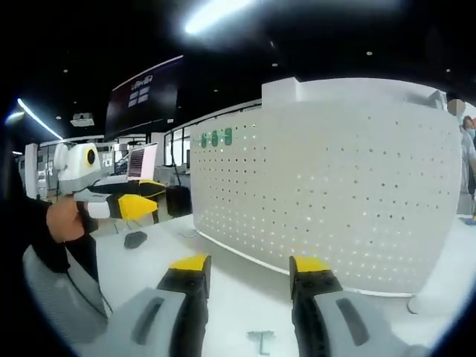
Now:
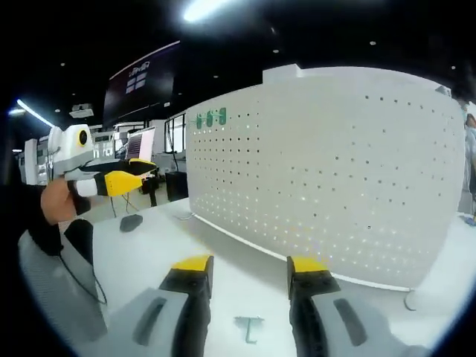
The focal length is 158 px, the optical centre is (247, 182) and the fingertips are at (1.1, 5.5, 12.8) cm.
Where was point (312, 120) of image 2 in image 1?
[316, 142]
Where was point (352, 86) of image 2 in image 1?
[352, 107]
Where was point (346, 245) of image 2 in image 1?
[350, 259]
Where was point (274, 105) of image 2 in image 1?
[279, 127]
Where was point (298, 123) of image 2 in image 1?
[303, 146]
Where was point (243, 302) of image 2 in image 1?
[253, 316]
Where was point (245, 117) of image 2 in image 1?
[250, 139]
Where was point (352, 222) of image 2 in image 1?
[355, 239]
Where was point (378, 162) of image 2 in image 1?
[378, 182]
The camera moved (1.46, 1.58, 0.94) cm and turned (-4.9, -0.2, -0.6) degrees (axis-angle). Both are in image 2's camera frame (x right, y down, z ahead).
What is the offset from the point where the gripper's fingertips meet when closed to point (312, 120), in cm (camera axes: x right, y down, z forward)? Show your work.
In image 1: (316, 142)
Lens distortion: too large to triangulate
Depth ≈ 22.9 cm
Right of the camera ≈ 10.7 cm
Down from the camera ≈ -10.3 cm
From the fingertips = (right, down, depth) − fingertips = (10.7, -10.3, 22.9) − (1.1, 5.5, 12.8) = (9.6, -15.8, 10.1) cm
If I closed now, would that point be between the fingertips? no
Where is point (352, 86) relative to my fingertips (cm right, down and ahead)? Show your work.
In image 1: (352, 107)
Lens distortion: too large to triangulate
Depth ≈ 17.0 cm
Right of the camera ≈ 16.4 cm
Down from the camera ≈ -15.0 cm
From the fingertips = (right, down, depth) − fingertips = (16.4, -15.0, 17.0) − (1.1, 5.5, 12.8) = (15.3, -20.5, 4.2) cm
If I closed now, would that point be between the fingertips? no
